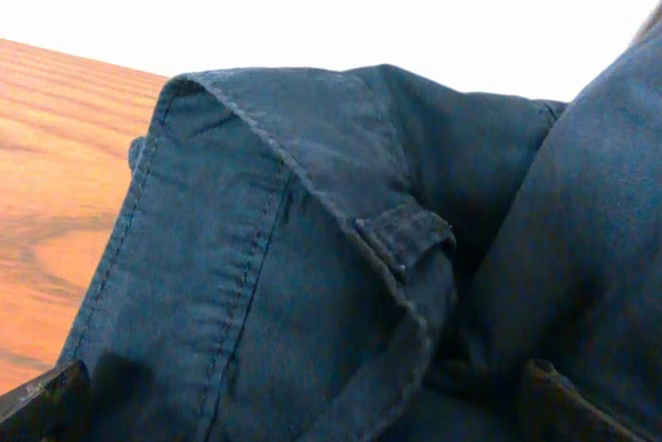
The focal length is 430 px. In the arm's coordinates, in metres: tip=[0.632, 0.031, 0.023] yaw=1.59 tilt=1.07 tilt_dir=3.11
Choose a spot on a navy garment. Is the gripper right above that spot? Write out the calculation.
Navy garment: pixel (305, 340)
Spot straight below the gripper: (298, 396)
Offset right in the image ≈ 0.000 m
Offset up in the image ≈ 0.008 m
Image right, in the arm's axes = (cos(yaw), sin(yaw)) = (cos(1.59), sin(1.59)) = (-0.019, 1.000)
Image up, in the arm's axes = (-sin(yaw), cos(yaw)) = (-1.000, -0.019)
Move = offset right × image right + offset up × image up = 0.000 × (-0.019, 1.000) + 0.008 × (-1.000, -0.019) = (-0.008, 0.000) m
Target = tip + move = (0.632, 0.031) + (-0.008, 0.000) = (0.624, 0.031) m
Length of the move = √((-0.008)² + 0.000²) = 0.008 m
Lined up (within 0.02 m)? 0.008 < 0.02, so yes
